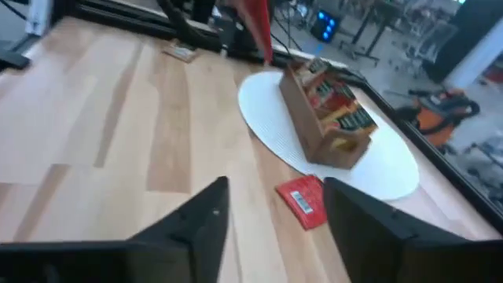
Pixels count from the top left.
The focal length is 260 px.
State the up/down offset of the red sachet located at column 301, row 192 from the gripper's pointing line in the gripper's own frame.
Down by 11.5 cm
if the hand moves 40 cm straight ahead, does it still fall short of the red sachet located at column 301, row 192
Nope
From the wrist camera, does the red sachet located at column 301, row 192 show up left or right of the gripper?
Right
